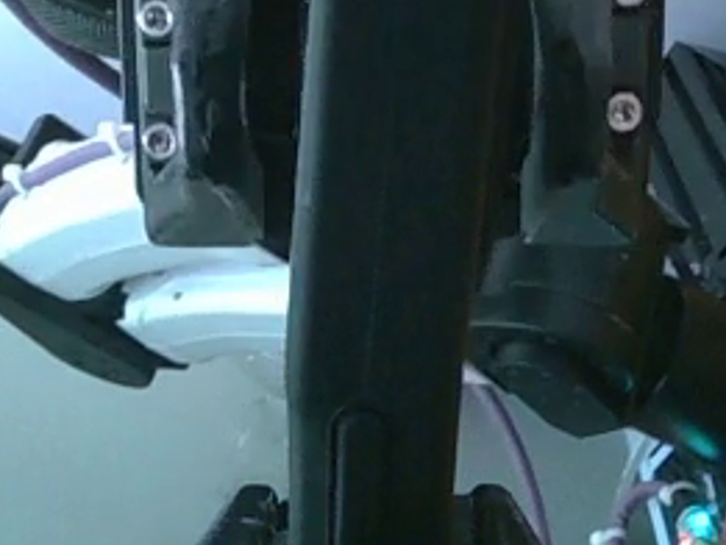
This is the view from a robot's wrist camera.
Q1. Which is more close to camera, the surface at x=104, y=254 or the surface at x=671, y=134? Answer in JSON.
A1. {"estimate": "surface at x=104, y=254"}

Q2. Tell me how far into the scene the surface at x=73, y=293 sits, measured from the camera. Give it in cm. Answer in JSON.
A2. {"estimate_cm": 50.6}

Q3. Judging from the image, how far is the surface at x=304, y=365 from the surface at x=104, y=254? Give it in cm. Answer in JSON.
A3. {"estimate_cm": 41.6}

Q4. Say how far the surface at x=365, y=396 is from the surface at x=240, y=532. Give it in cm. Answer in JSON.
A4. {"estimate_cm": 1.8}

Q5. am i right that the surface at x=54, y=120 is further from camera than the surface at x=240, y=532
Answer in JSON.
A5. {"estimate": true}

